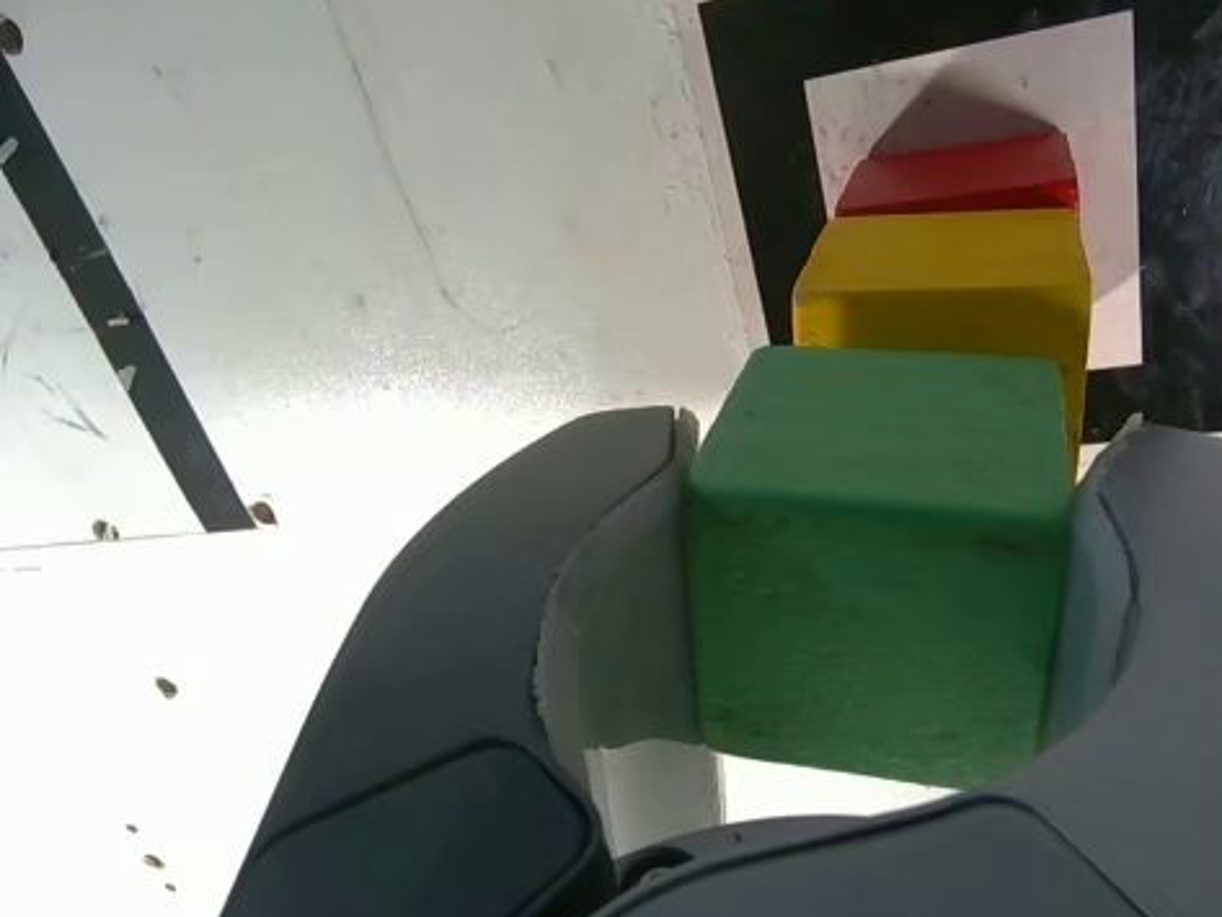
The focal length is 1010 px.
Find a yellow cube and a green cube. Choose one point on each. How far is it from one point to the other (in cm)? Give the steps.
Yellow cube: pixel (993, 282), depth ≈ 13.4 cm
Green cube: pixel (877, 494), depth ≈ 10.1 cm
Offset in the image plane ≈ 3.6 cm
Depth offset = 13.4 - 10.1 = 3.3 cm
Total distance = √(offset in the image plane² + depth offset²) = √(3.6² + 3.3²) = 4.9 cm
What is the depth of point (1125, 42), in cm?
18.4
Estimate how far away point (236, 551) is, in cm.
31.4
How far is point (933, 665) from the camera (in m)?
0.11
